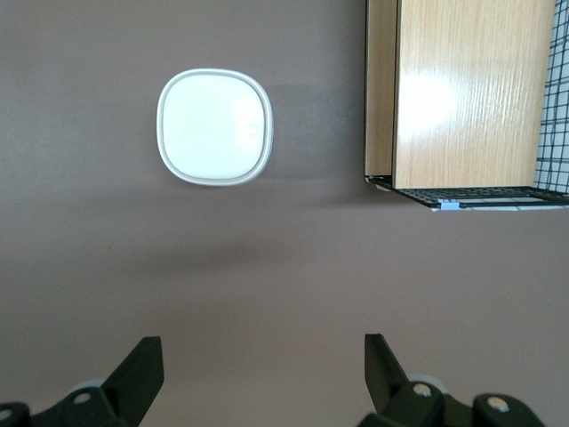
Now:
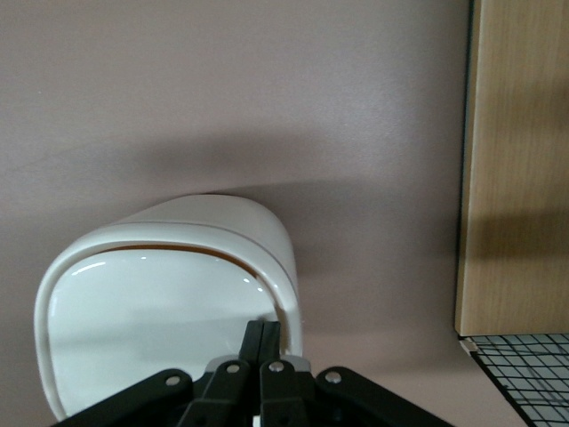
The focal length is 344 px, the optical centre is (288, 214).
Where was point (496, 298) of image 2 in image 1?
[385, 152]
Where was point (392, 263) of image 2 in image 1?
[328, 134]
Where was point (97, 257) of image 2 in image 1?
[187, 77]
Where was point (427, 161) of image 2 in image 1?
[346, 74]
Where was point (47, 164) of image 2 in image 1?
[133, 70]
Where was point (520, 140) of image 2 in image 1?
[392, 61]
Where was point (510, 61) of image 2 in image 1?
[385, 18]
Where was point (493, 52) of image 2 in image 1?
[376, 13]
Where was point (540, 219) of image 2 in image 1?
hidden
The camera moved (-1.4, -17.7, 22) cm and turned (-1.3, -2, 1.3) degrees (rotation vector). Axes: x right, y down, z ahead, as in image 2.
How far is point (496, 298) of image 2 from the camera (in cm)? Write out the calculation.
Match in image 1: (385, 152)
Lens distortion: small
Without the rotation = (385, 152) rotated by (1.3, 2, -1.3) degrees = (397, 141)
Shift in y = 141 − 298 = -157 px
Pixels from centre = 141 − 214 = -73 px
Depth = (focal length × move down − pixels from centre × move ahead) ÷ shift = (344 × (-17.7) − (-73) × 22) ÷ (-157) = (-6088.8 − (-1606)) ÷ (-157) = -4482.8 ÷ (-157) = 28.6 cm
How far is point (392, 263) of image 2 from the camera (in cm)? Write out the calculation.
Match in image 1: (328, 134)
Lens distortion: small
Without the rotation = (328, 134) rotated by (1.3, 2, -1.3) degrees = (339, 124)
Shift in y = 124 − 263 = -139 px
Pixels from centre = 124 − 214 = -90 px
Depth = (focal length × move down − pixels from centre × move ahead) ÷ shift = (344 × (-17.7) − (-90) × 22) ÷ (-139) = (-6088.8 − (-1980)) ÷ (-139) = -4108.8 ÷ (-139) = 29.6 cm
